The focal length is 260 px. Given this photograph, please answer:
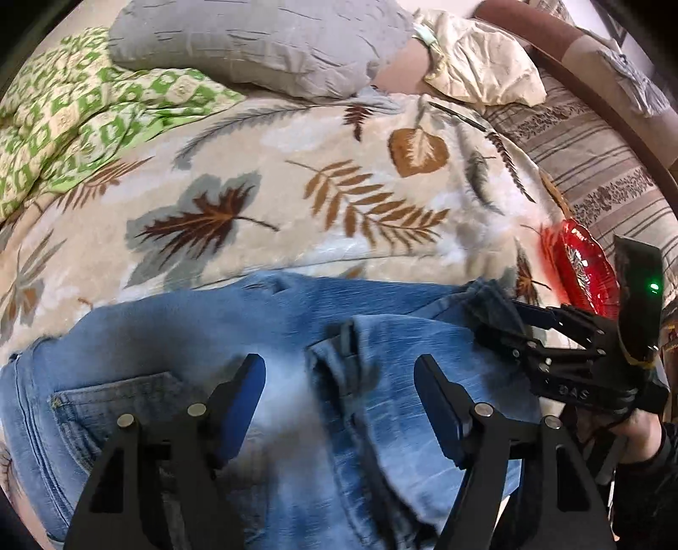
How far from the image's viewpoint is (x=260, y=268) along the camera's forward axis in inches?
7.68

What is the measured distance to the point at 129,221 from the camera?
0.191 metres

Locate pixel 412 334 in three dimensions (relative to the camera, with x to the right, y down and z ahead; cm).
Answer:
(4.7, 2.7, 15.5)

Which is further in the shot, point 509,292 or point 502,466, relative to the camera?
point 509,292

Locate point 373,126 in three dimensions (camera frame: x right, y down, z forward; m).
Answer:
(0.055, -0.252, 0.337)

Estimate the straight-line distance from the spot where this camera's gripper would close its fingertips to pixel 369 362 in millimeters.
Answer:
23

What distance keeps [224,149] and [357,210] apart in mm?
180

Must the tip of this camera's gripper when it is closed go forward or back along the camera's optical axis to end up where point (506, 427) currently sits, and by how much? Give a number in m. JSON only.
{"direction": "back", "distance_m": 0.070}

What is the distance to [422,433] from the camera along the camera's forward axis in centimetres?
13.3

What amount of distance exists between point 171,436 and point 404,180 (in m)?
0.325

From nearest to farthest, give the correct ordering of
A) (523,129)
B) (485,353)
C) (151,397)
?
1. (151,397)
2. (485,353)
3. (523,129)

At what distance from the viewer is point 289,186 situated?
24.8 cm

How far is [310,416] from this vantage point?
13.6 cm

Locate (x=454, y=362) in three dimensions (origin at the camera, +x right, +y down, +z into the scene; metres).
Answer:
(0.079, 0.048, 0.158)

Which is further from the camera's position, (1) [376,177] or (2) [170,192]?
(1) [376,177]

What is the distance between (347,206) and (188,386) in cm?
21.3

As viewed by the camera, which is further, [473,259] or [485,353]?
[473,259]

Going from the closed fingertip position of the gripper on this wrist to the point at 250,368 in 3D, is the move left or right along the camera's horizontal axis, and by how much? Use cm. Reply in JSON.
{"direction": "left", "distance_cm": 3.6}

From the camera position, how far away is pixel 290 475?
115 millimetres

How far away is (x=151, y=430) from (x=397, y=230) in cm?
24.8

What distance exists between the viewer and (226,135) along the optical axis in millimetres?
273

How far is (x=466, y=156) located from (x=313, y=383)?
42.7 centimetres

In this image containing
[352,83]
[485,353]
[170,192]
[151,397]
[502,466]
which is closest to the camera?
[502,466]

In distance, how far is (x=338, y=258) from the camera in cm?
21.5

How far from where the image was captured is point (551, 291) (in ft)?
0.864

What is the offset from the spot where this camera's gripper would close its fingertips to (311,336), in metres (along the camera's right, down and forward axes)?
(-0.015, -0.007, 0.025)

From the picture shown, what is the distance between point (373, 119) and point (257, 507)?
474 mm
